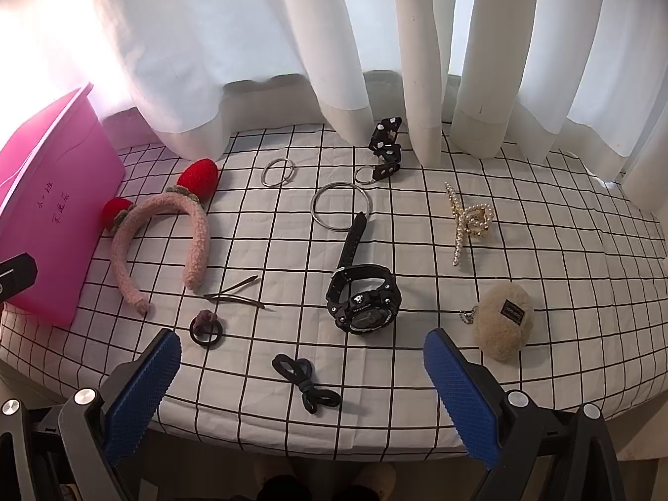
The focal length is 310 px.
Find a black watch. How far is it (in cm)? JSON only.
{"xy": [362, 301], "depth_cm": 25.0}
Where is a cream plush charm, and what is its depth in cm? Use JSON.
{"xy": [503, 318], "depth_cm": 23.5}
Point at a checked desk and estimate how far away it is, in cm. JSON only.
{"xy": [548, 264], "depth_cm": 28.7}
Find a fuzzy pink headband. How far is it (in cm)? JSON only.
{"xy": [162, 244], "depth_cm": 37.8}
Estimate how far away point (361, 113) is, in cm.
35.8
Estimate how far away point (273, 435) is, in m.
0.25
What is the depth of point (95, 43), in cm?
30.9
